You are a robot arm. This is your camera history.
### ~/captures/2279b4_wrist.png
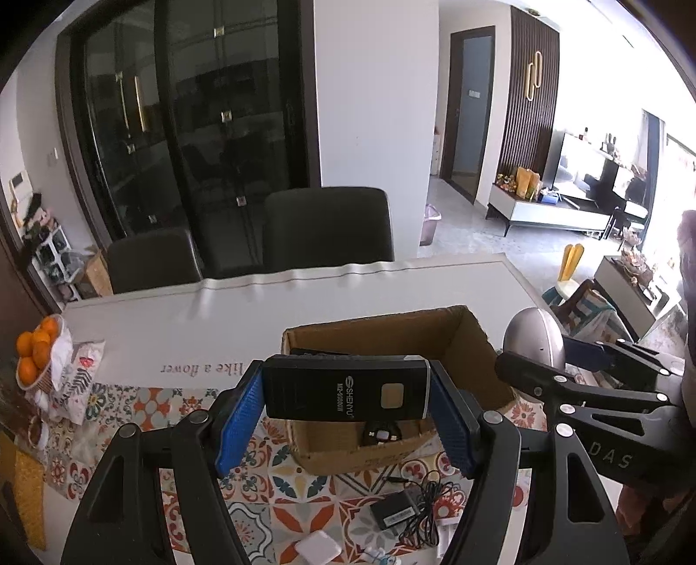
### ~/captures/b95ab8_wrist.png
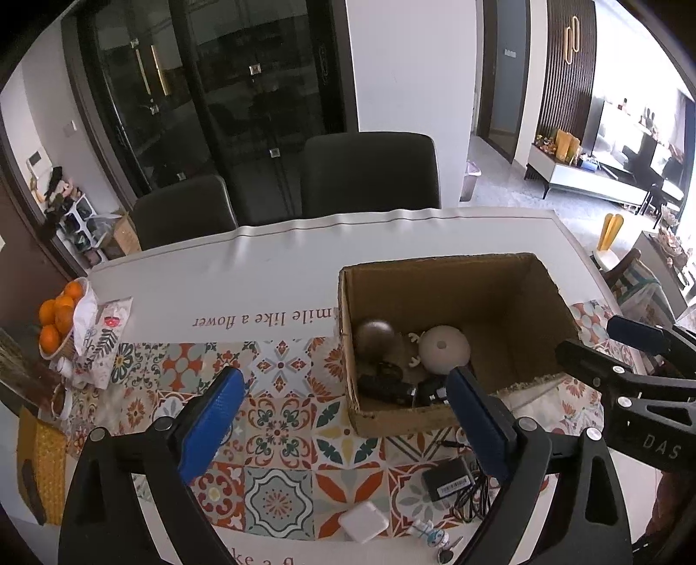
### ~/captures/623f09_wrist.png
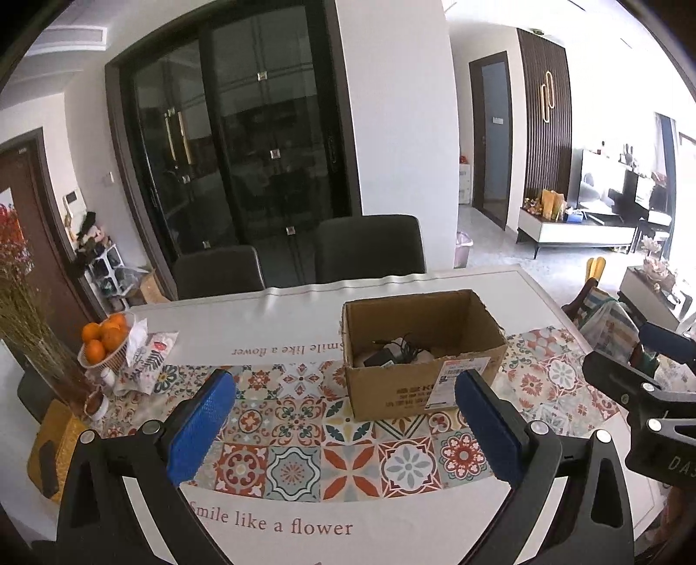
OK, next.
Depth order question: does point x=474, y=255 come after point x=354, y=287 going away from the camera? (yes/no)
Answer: yes
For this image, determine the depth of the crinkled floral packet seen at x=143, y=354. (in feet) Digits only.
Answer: 1.7
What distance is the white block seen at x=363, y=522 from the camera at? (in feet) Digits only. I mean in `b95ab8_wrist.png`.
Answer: 0.7
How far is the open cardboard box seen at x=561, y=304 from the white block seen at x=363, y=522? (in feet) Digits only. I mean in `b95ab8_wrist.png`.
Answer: 1.0
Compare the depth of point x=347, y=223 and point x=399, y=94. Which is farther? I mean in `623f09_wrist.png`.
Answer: point x=399, y=94
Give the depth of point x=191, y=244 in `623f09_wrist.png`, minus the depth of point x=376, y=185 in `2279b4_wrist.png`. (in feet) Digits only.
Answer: 1.3
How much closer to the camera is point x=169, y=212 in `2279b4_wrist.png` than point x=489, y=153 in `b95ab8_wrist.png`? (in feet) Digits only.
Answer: 3.5
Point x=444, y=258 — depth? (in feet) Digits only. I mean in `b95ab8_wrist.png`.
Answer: 0.9
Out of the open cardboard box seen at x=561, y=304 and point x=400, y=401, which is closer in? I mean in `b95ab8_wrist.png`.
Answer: open cardboard box seen at x=561, y=304
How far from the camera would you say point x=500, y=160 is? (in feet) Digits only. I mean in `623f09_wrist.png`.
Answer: 9.5
